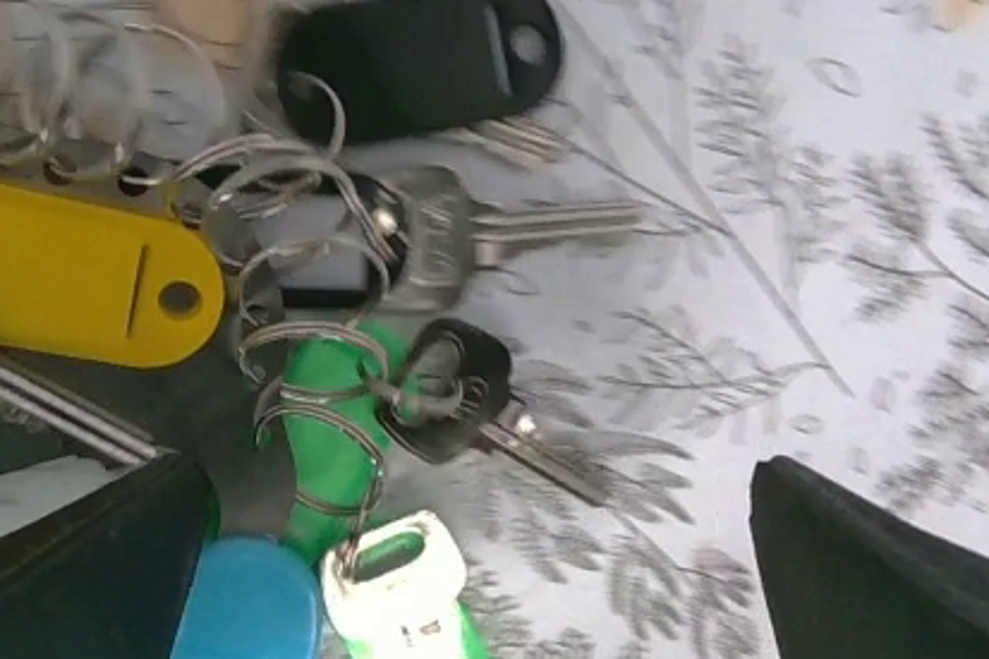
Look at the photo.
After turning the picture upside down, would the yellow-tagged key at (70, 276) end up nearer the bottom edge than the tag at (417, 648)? Yes
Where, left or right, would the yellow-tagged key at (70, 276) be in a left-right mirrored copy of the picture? Right
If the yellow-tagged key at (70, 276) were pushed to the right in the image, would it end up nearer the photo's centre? Yes
